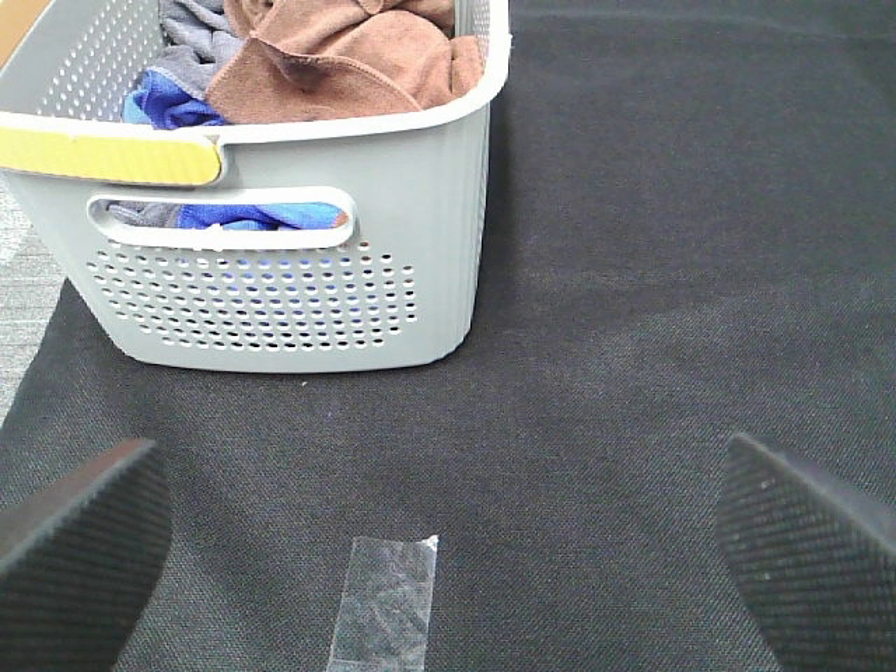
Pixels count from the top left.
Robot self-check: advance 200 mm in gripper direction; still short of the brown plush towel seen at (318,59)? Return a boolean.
true

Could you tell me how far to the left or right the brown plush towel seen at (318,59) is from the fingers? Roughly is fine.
Best guess: 8 cm left.

